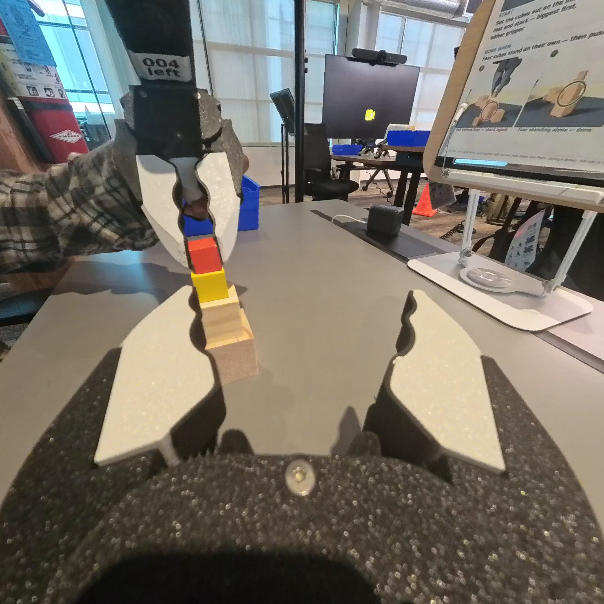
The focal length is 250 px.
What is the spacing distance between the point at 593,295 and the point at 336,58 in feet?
14.398

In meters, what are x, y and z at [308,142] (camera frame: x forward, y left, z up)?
(2.638, -0.070, 1.662)

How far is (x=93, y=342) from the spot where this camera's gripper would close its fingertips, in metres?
0.294

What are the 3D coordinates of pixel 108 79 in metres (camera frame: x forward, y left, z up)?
(3.479, 2.658, 3.051)

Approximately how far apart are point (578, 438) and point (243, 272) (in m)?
0.441

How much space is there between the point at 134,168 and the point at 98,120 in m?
5.083

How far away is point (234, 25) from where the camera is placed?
3883 mm

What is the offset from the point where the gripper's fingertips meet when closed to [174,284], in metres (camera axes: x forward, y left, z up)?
(0.270, 0.208, 0.019)

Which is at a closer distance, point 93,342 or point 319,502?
point 319,502

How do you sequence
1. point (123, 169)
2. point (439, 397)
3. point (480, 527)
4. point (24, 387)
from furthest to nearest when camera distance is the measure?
point (24, 387) > point (123, 169) > point (439, 397) > point (480, 527)

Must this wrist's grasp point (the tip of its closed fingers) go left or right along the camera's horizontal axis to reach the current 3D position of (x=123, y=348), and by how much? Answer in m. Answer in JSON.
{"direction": "left", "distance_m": 0.058}

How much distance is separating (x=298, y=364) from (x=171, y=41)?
0.272 metres

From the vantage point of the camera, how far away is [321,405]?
0.755 ft

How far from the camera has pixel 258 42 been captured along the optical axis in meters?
4.086

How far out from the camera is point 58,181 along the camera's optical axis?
0.916 feet

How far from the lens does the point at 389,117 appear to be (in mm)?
4144

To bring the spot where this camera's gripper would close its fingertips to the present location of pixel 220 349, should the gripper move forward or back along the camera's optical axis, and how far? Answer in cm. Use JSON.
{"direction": "forward", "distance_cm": 8.1}

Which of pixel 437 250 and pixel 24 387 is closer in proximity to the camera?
pixel 24 387

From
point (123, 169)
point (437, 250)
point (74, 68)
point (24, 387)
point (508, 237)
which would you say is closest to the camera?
point (123, 169)

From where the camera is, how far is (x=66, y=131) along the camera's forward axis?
641mm

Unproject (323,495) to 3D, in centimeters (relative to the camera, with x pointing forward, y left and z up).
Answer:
(4.7, -0.4, -3.6)

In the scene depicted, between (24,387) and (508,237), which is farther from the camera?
(508,237)

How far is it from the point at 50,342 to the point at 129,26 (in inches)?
12.61

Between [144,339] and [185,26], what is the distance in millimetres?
197

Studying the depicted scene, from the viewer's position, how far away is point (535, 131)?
30.1 cm

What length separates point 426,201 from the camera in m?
3.571

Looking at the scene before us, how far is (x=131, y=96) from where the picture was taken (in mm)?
198
